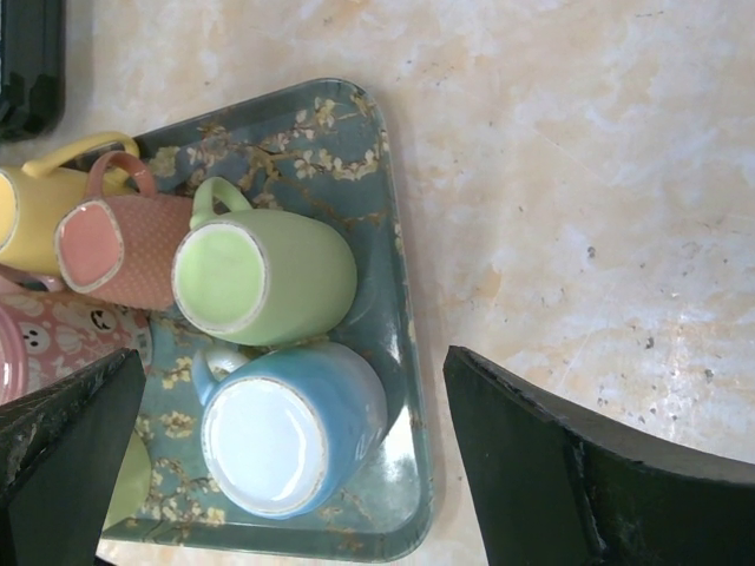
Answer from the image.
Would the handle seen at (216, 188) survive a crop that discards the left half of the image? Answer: no
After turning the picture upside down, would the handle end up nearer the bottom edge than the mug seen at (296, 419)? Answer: yes
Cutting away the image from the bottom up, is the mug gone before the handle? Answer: yes
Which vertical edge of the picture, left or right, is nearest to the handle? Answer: left
